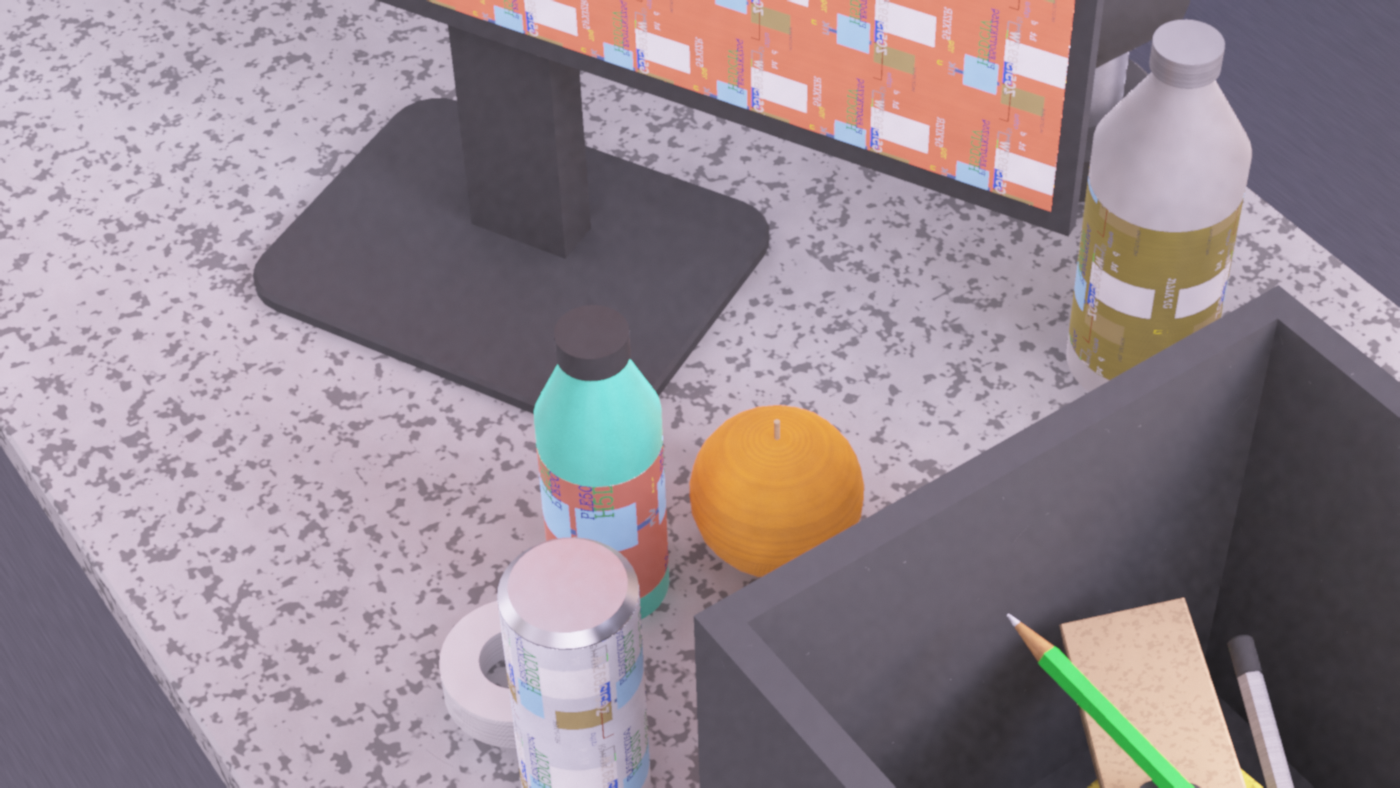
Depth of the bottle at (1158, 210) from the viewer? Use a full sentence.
The range from the camera to the bottle at (1158, 210) is 106.3 centimeters.
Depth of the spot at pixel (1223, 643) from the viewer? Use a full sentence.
The range from the camera to the spot at pixel (1223, 643) is 101.7 centimeters.
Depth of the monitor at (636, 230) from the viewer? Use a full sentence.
The range from the camera to the monitor at (636, 230) is 123.1 centimeters.
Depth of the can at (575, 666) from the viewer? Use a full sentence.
The range from the camera to the can at (575, 666) is 91.2 centimeters.
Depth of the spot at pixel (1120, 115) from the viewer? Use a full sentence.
The range from the camera to the spot at pixel (1120, 115) is 106.8 centimeters.
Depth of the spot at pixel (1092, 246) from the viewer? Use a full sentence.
The range from the camera to the spot at pixel (1092, 246) is 110.6 centimeters.
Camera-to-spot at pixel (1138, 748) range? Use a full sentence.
The depth of the spot at pixel (1138, 748) is 82.4 centimeters.
